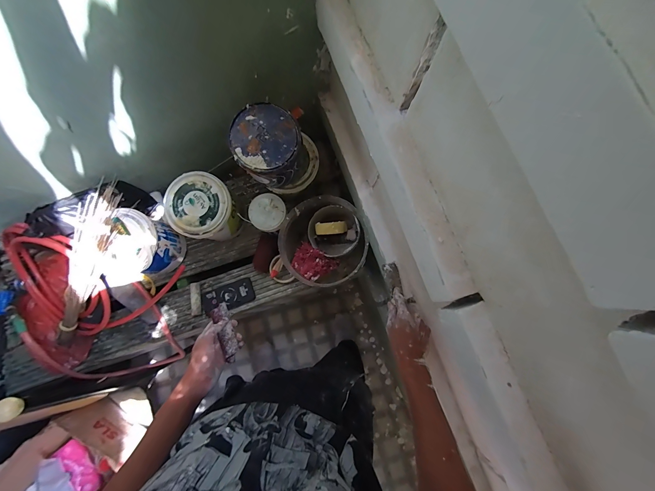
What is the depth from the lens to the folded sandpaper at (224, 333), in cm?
57.5
